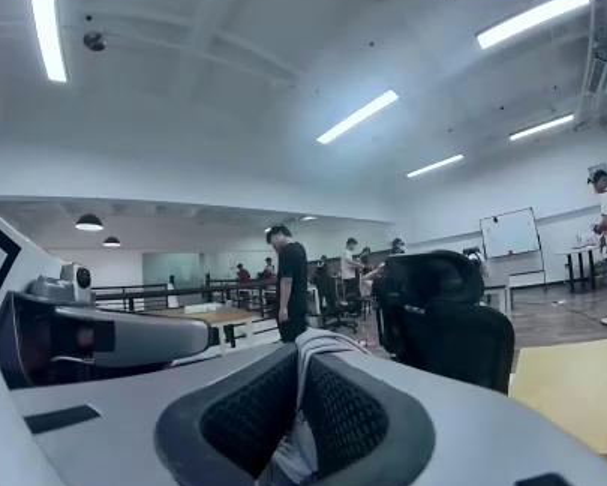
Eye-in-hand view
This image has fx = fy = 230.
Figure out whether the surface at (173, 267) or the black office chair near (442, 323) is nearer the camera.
The black office chair near (442, 323), by the look of it.
